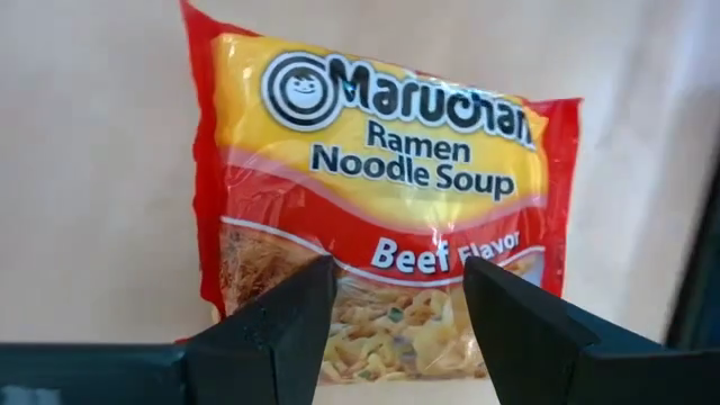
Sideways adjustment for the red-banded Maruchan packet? Left 0.4 cm
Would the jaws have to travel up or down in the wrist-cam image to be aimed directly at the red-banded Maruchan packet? Up
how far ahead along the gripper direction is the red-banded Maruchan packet 0.7 cm
